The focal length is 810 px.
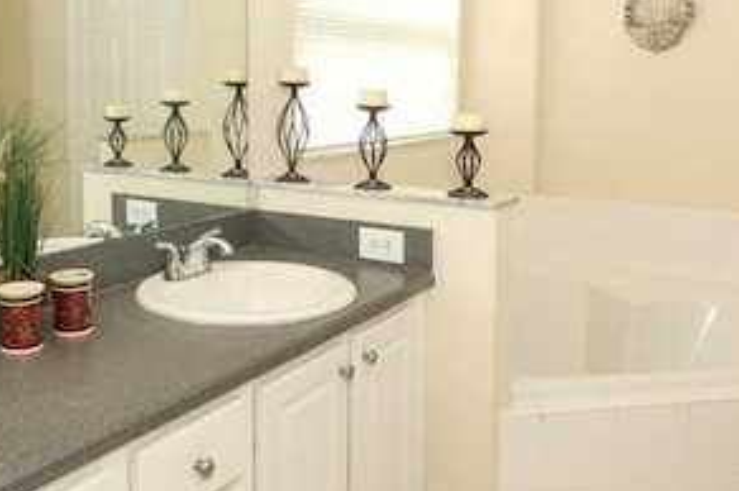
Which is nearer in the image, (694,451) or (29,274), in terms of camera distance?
(29,274)

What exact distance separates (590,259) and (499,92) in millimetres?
809

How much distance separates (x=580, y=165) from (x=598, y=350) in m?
0.90

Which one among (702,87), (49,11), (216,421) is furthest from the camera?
(702,87)

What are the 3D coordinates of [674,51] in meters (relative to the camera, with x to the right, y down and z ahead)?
(1.19, -0.78, 3.36)

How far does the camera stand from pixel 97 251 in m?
1.78

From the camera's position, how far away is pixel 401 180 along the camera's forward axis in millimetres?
3225

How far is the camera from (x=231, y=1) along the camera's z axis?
2.15 meters

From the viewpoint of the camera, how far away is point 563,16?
350cm

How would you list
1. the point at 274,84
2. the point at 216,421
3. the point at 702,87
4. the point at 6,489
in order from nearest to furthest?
the point at 6,489
the point at 216,421
the point at 274,84
the point at 702,87

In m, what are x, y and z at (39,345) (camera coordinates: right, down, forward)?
(-0.58, 0.18, 1.39)

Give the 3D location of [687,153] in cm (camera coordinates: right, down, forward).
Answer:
(123, -38, 342)

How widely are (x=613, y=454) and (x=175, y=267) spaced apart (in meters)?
1.17

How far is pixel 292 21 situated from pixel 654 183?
1.81 m

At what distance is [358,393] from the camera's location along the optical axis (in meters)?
1.75

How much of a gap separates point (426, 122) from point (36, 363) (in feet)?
7.76

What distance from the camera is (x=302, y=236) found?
2189mm

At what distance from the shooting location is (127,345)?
1.44 m

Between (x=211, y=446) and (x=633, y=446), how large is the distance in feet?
4.07

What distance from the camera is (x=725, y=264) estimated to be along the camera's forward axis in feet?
10.3

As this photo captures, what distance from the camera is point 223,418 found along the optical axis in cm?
135

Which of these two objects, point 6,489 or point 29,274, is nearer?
point 6,489
